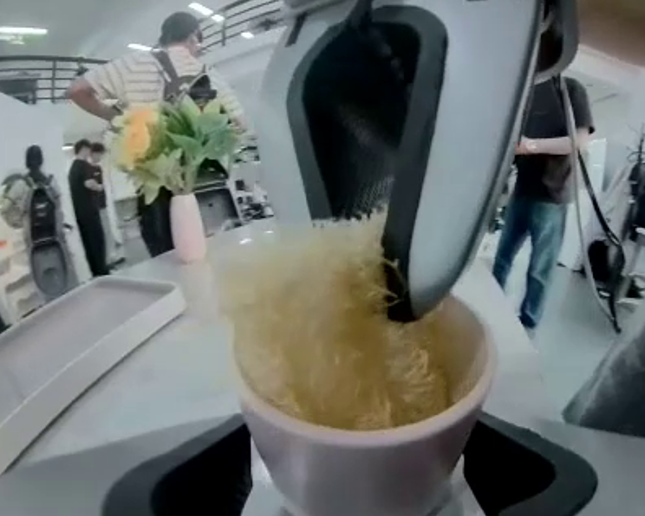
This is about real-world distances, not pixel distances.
(1) distance pixel (364, 69) and pixel (339, 88)
Solution: approximately 1.6 cm
(2) Pixel (417, 267) closer than pixel (339, 88)? (yes/no)
Solution: yes
(3) Please report the distance between the lens and pixel (228, 147).
Solution: approximately 44.5 cm
(4) depth of pixel (520, 388)
Solution: approximately 12.6 cm
(5) Estimate depth: pixel (451, 201).
Solution: approximately 6.1 cm
(6) Which lies at a shorter distance from the camera: pixel (364, 69) or pixel (523, 378)?
Solution: pixel (364, 69)
(7) So how far is pixel (520, 388) from pixel (417, 267)?
Solution: approximately 15.7 cm
(8) distance from pixel (451, 201) to pixel (523, 378)?
Solution: approximately 17.2 cm
